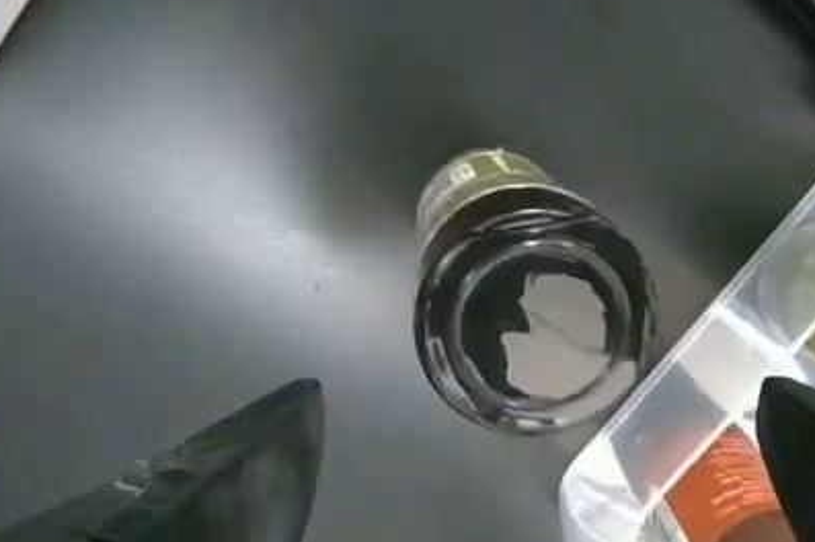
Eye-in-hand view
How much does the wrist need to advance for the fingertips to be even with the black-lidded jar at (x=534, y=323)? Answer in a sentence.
In the pointing direction, the distance still to close between the jaws and the black-lidded jar at (x=534, y=323) is 12 millimeters.
